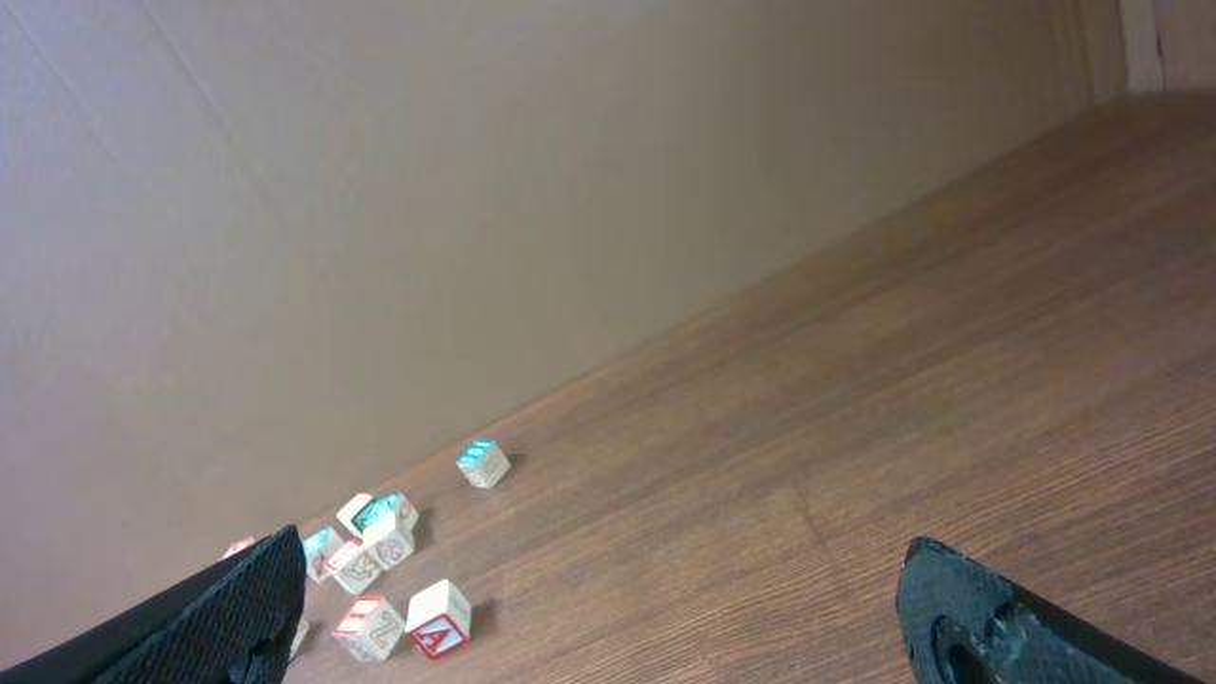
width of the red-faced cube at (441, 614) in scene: 4 cm.
